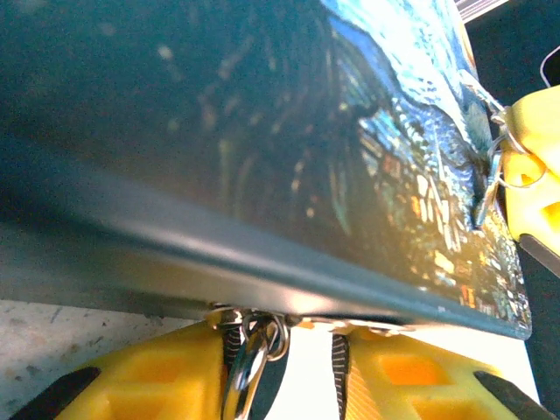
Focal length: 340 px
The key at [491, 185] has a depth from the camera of 3.9 in.
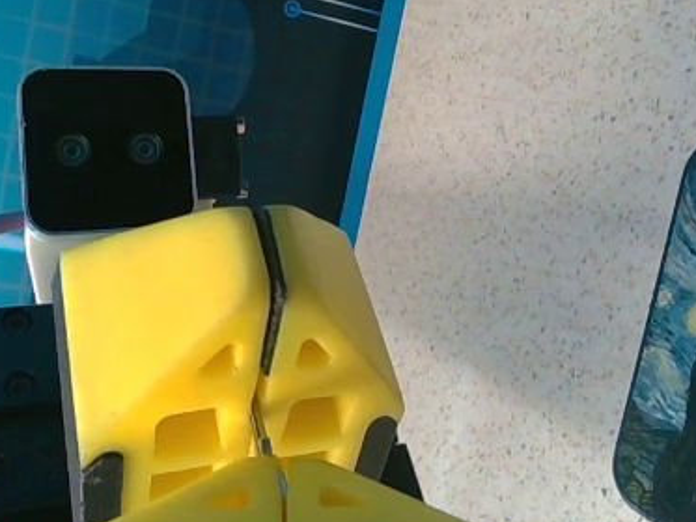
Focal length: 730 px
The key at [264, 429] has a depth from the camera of 4.2 in.
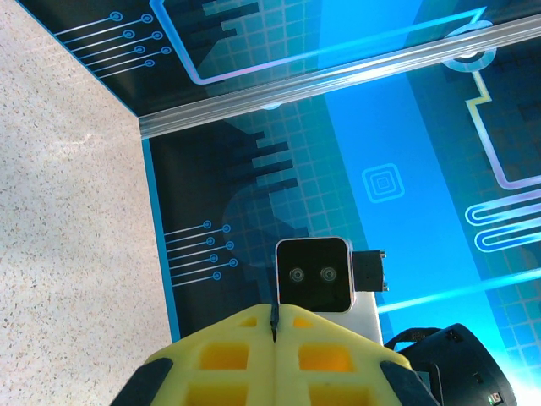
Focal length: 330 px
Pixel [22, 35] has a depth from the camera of 15.6 in.
